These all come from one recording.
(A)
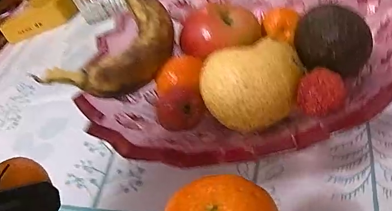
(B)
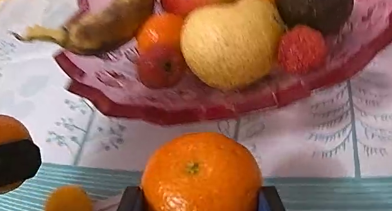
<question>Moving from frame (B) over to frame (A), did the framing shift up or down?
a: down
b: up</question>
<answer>b</answer>
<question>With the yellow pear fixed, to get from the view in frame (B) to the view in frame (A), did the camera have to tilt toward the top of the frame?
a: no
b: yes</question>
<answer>b</answer>
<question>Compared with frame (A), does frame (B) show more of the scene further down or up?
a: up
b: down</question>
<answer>b</answer>
